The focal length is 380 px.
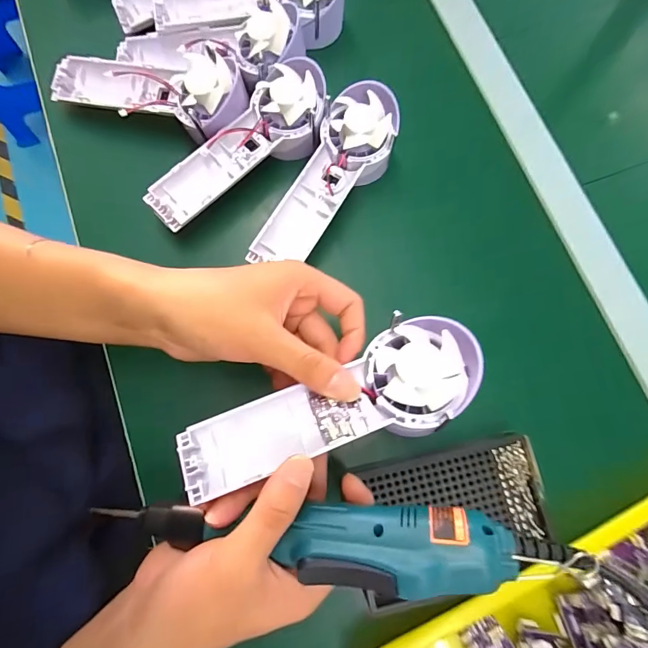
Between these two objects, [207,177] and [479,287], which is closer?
[207,177]

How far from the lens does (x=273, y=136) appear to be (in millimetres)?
323

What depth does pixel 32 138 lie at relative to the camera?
3.803 feet

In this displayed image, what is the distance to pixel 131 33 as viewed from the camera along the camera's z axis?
35.9 cm

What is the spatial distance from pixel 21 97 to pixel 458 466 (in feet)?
4.69

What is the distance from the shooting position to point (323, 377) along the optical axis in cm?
21.1

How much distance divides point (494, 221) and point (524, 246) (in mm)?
50

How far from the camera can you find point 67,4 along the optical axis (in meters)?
0.84

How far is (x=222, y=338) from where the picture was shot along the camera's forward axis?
0.20 meters

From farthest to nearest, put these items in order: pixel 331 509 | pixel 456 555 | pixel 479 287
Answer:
1. pixel 479 287
2. pixel 331 509
3. pixel 456 555

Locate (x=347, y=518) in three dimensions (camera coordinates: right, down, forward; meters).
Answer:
(0.012, 0.103, 0.201)

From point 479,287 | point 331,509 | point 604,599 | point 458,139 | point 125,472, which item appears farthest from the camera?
point 479,287

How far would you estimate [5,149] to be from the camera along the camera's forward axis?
3.888 ft

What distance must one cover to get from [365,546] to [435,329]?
122 millimetres

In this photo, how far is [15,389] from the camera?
265 millimetres

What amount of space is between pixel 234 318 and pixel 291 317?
5.4 centimetres

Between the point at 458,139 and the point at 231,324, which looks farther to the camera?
the point at 458,139

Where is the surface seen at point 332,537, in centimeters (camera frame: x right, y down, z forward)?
(0.4, 11.0, 19.5)

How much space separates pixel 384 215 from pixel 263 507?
485 mm

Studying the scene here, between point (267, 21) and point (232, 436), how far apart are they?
333 millimetres

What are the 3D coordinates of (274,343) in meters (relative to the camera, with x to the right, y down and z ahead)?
(-0.027, 0.010, 0.206)

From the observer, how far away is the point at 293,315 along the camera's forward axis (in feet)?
0.81

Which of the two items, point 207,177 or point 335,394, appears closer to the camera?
point 335,394
